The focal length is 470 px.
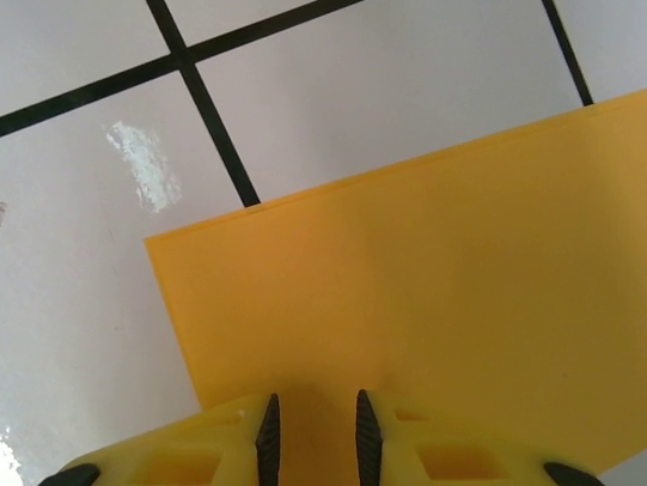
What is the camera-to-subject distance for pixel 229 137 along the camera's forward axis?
0.108 m

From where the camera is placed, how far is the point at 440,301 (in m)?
0.122

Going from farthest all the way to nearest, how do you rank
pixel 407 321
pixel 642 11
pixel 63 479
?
pixel 642 11 → pixel 407 321 → pixel 63 479

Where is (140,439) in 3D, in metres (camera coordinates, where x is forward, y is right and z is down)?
(0.071, -0.028, 0.030)

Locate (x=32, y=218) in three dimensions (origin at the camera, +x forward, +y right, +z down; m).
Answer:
(0.096, -0.061, -0.005)

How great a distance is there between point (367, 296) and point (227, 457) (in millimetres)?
59

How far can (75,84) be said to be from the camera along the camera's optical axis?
0.099m

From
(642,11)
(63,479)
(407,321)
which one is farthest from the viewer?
(642,11)

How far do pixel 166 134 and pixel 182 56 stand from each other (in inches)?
0.71

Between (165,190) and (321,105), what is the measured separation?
0.042 metres

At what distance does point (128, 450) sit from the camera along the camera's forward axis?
6.8 cm

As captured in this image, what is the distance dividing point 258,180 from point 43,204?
4.6cm

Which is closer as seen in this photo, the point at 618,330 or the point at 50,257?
the point at 50,257

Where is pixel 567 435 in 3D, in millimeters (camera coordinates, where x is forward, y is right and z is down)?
(132, 68, 53)

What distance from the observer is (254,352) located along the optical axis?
0.356 feet

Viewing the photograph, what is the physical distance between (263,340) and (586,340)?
3.62 inches

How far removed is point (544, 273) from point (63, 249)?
0.121 m

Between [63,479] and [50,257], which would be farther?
[50,257]

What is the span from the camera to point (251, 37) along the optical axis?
0.110 metres

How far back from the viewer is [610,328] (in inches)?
5.40

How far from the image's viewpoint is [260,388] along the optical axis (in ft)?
0.356

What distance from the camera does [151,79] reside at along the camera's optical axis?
0.338 ft
